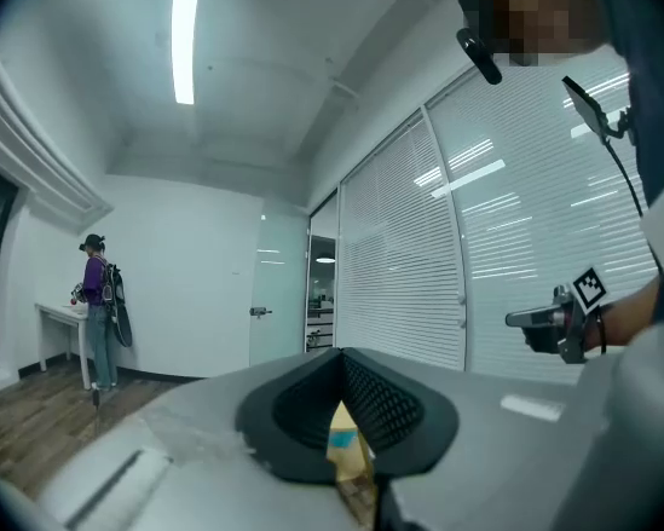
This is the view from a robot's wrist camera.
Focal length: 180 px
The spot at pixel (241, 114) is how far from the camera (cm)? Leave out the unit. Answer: 191.1
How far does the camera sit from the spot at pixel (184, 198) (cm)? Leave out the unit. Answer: 194.6
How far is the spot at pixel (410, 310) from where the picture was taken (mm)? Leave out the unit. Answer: 979
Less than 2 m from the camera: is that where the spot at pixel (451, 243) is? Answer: yes
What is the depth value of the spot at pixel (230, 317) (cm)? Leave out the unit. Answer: 206.6
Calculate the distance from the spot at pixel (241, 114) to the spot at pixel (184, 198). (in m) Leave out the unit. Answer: 1.422
